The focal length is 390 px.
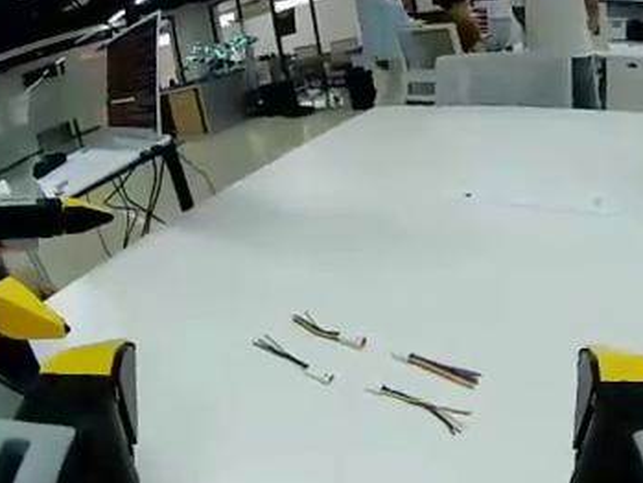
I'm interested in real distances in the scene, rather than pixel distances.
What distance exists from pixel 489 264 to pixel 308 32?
18.721 feet

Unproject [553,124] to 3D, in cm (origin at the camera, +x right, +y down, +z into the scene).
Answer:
(56.6, -26.6, 78.8)

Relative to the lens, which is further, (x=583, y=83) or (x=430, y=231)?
(x=583, y=83)

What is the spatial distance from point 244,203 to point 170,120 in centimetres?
472.6

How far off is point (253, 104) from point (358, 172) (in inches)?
189.56

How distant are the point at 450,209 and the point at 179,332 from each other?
1.357 ft

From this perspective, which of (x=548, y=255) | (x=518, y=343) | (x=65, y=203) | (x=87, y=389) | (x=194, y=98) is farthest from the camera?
(x=194, y=98)

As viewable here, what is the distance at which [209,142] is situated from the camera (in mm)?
4351

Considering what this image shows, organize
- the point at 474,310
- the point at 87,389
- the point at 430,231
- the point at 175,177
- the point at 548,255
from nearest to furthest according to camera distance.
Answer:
1. the point at 87,389
2. the point at 474,310
3. the point at 548,255
4. the point at 430,231
5. the point at 175,177

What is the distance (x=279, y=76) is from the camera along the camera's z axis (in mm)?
5200

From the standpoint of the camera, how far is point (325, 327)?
39.9 centimetres

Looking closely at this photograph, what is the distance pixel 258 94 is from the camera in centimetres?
507.7

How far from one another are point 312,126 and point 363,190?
3695mm

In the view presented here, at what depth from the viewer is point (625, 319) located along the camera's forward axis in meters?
0.289

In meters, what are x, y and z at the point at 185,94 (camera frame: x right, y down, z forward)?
(-1.794, -1.828, 4.526)

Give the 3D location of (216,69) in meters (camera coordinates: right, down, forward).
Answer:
(-1.570, -2.450, 5.087)

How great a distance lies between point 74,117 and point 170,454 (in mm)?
5731

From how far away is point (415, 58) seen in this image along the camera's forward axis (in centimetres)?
250.5

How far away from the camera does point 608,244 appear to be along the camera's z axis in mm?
388

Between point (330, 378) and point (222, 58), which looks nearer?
point (330, 378)

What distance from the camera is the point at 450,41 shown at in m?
2.234

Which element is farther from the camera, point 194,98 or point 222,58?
point 222,58

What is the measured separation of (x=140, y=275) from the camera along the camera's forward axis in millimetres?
554
